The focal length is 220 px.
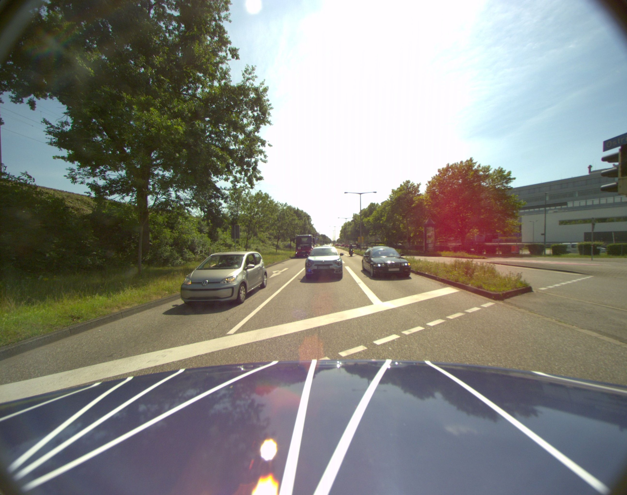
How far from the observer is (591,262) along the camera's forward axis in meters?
17.7

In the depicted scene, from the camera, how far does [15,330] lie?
4243 mm

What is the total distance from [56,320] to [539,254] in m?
38.1

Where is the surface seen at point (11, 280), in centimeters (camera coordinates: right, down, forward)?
(-1017, 103, 739)

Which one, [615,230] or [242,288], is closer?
[242,288]

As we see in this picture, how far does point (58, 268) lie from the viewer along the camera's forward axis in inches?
355

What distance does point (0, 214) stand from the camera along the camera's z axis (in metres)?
9.51

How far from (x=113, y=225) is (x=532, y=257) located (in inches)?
1543

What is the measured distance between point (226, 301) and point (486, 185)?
4311 centimetres

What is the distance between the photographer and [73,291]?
24.8 feet

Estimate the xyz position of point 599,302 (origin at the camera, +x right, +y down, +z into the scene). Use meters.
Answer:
(7.62, 1.42, 5.90)

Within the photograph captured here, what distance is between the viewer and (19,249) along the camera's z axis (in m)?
7.80

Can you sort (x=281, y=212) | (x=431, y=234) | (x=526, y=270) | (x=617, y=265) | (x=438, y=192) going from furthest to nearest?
(x=438, y=192), (x=281, y=212), (x=431, y=234), (x=617, y=265), (x=526, y=270)

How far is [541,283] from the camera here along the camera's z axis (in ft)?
28.9

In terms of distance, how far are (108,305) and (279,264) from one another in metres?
15.5

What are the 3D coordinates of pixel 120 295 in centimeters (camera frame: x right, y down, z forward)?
(-642, 149, 727)

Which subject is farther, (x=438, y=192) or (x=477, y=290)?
(x=438, y=192)

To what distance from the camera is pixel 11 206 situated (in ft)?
31.3

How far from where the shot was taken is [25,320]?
15.6 ft

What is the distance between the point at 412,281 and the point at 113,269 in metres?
15.3

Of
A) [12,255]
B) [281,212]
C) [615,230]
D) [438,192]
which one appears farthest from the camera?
[615,230]

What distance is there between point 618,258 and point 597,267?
11.4m

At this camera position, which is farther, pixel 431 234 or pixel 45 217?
pixel 431 234
